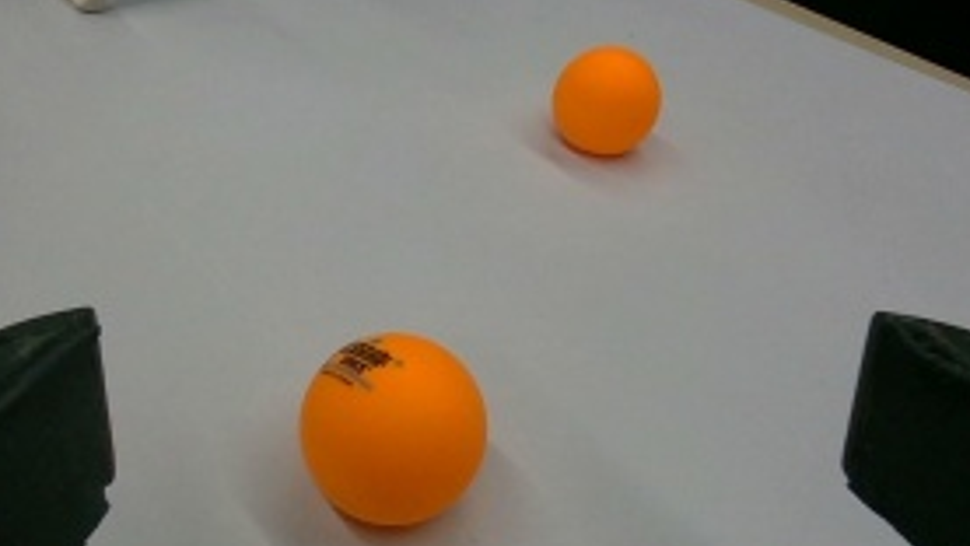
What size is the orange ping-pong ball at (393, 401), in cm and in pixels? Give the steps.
Physical size ≈ 3.7 cm
Opposite edges: (393, 334), (393, 523)
Size in pixels = 523 - 334 = 189 px
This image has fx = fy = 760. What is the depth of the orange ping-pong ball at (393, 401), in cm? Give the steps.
Distance = focal length * physical size / size in pixels = 760 * 3.7 / 189 = 14.9 cm
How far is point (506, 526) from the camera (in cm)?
16.9
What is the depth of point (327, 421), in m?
0.146
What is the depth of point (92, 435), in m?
0.080
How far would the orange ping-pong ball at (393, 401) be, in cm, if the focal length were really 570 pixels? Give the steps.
Distance = focal length * physical size / size in pixels = 570 * 3.7 / 189 = 11.2 cm
